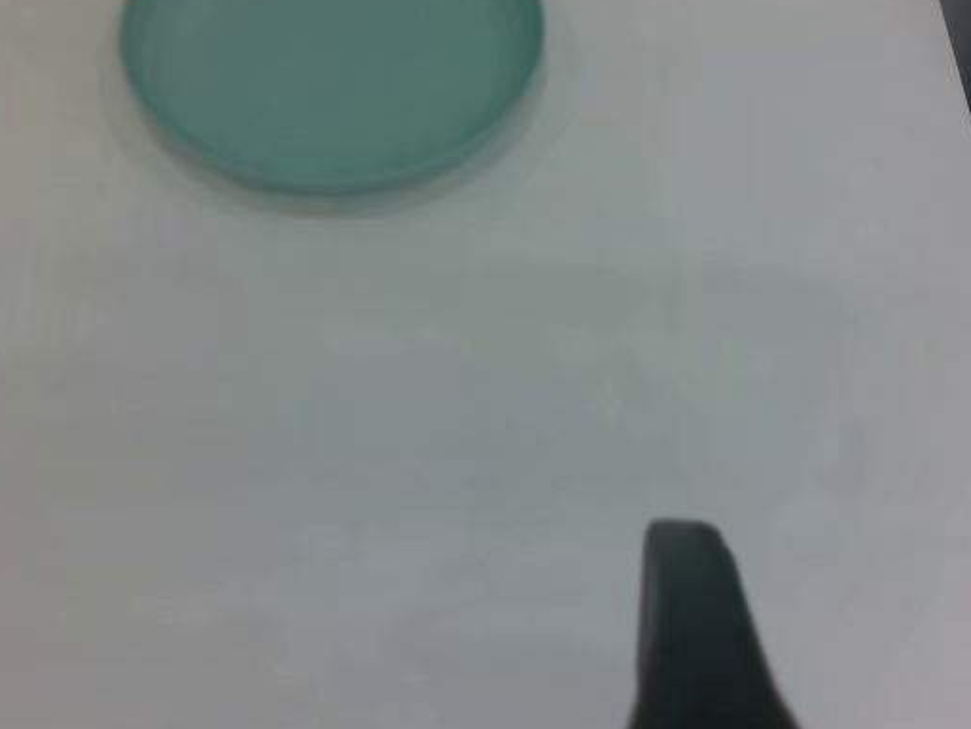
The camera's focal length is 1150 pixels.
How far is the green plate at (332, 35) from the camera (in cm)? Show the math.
Physical size: about 20.4 cm
Edge pixels: (122, 37), (542, 37)
Apparent size = 542 - 122 = 420 px
Depth = focal length * physical size / apparent size = 1150 * 20.4 / 420 = 55.9 cm
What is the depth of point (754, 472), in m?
0.46
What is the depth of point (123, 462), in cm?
46.2
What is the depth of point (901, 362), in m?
0.49
